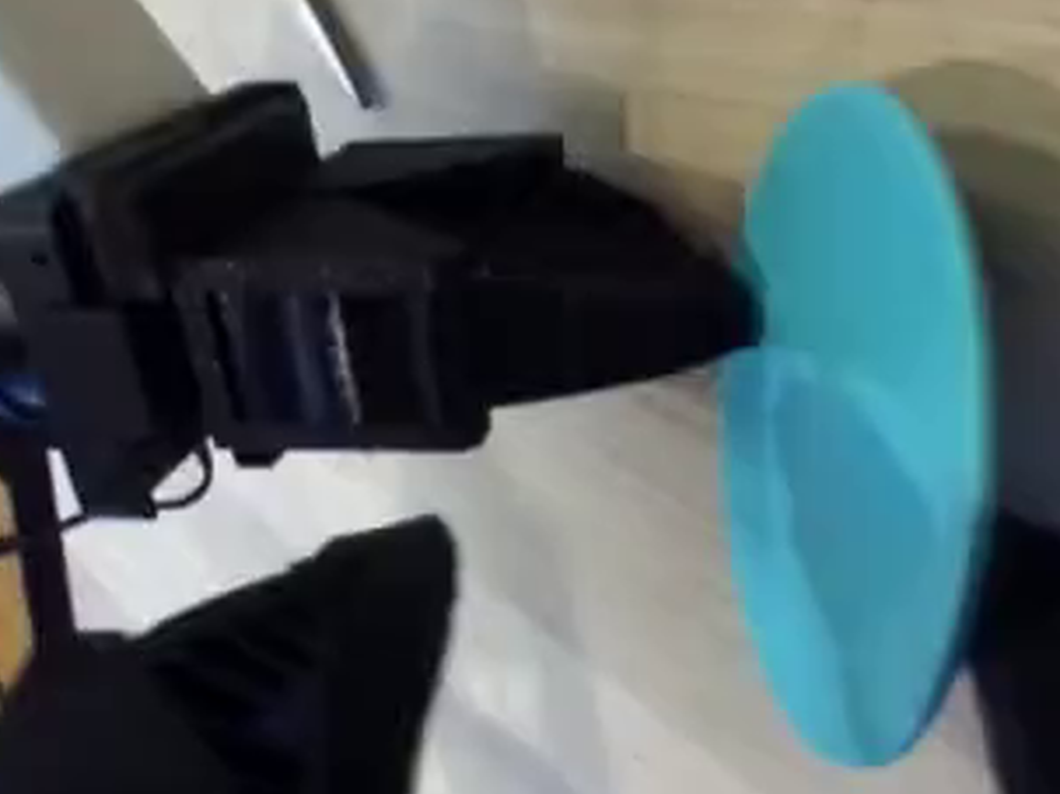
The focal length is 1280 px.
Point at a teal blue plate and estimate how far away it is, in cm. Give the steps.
Location: (858, 400)
Edges: (857, 85), (857, 764)
Size in the image = 764 − 85 = 679 px
Physical size ≈ 10.9 cm
Depth = focal length × physical size / size in the image = 1280 × 10.9 / 679 = 20.5 cm
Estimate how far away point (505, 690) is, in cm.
38.9
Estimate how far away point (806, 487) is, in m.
0.235
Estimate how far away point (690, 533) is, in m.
0.301
